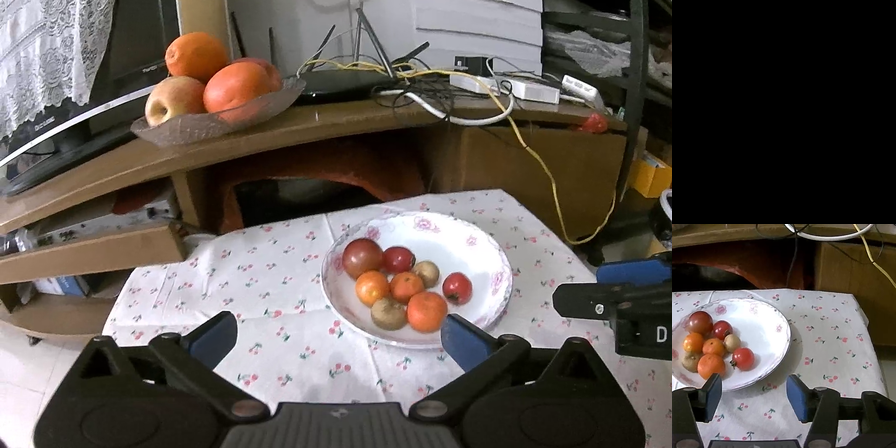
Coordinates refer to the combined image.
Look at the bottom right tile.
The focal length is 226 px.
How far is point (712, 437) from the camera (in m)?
0.23
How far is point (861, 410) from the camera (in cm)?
7.8
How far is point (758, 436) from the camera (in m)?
0.23
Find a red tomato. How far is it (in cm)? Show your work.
Location: (743, 358)
Edges: (732, 359), (755, 359)
Size in the image = 755 − 732 = 23 px
Physical size ≈ 2.9 cm
Distance from the camera = focal length × physical size ÷ size in the image = 226 × 2.9 ÷ 23 = 28.5 cm
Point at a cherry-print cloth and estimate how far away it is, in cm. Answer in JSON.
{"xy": [829, 341], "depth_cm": 32.6}
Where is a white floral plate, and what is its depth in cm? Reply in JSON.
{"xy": [766, 305], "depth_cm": 35.6}
